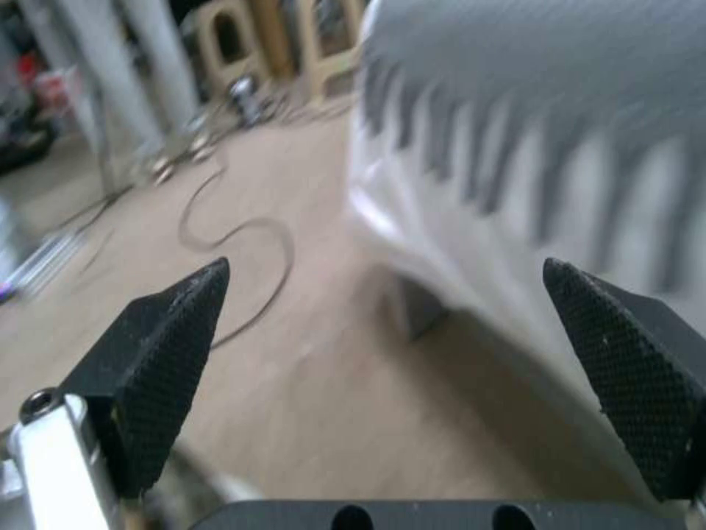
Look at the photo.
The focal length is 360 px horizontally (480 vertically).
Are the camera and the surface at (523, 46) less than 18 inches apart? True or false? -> true
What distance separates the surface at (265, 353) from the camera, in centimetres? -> 84.1 centimetres
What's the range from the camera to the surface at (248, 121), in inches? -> 72.5 inches
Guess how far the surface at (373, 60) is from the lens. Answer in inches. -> 20.7 inches
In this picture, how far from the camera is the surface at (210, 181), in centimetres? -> 149.9 centimetres
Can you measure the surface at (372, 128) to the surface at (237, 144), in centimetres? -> 128.9 centimetres
